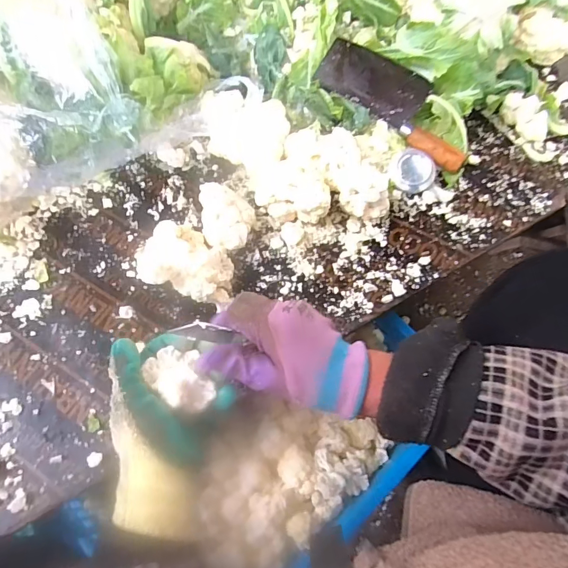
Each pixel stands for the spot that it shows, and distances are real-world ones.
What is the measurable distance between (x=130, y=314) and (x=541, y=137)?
0.67 m

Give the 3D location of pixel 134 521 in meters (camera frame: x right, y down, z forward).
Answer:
(-0.108, 0.172, 0.302)

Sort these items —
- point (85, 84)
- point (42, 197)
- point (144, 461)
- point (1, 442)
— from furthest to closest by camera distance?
point (42, 197) > point (85, 84) > point (1, 442) > point (144, 461)

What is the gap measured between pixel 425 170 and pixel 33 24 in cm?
57.1

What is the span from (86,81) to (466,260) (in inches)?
21.53

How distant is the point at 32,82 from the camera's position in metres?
0.55

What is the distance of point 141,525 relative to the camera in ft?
0.99

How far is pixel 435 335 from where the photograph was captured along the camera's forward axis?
33.2cm

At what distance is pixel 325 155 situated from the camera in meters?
0.59

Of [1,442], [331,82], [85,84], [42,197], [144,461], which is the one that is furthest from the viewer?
[331,82]

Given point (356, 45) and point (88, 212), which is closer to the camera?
point (88, 212)

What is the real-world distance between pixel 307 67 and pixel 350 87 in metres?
0.08

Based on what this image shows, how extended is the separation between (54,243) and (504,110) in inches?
28.03

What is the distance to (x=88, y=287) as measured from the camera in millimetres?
543

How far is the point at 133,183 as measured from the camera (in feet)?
2.02

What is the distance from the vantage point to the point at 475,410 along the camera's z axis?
1.017 ft

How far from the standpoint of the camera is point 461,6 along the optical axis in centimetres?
62.5

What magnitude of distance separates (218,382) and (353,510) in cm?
26.7

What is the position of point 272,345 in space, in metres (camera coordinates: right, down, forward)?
(-0.009, 0.047, 0.317)

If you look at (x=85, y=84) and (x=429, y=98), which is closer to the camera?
(x=85, y=84)

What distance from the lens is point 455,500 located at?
367mm

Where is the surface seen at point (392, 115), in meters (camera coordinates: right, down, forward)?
(0.166, -0.257, 0.636)

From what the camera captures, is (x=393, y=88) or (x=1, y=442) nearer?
(x=1, y=442)
